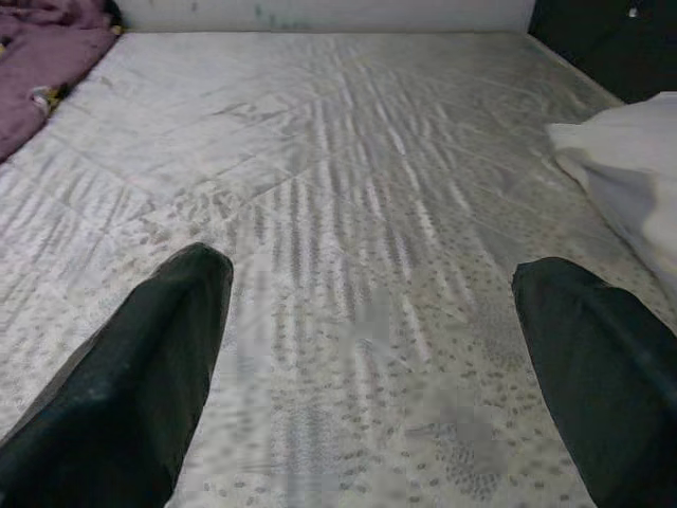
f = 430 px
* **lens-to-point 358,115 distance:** 91.2 centimetres.
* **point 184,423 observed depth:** 7.7 centimetres.
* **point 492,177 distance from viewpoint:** 76.1 centimetres.
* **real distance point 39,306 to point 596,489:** 60.6 centimetres.
